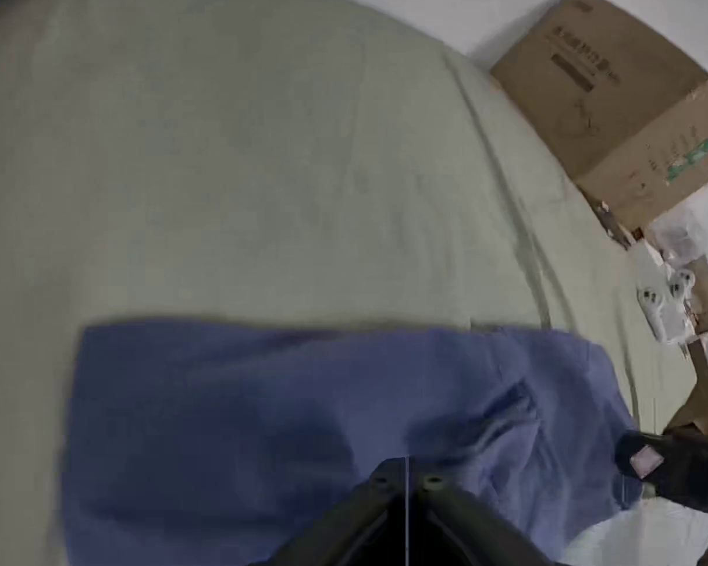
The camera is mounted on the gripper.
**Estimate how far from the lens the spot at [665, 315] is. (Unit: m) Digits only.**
0.521

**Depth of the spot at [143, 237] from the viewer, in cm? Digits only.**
16.3

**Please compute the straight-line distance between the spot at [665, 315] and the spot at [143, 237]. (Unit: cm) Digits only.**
90.0

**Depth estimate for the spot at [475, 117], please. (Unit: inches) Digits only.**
20.4

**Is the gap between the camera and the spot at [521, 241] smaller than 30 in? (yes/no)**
yes

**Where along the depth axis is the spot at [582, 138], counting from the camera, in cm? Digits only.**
67.4

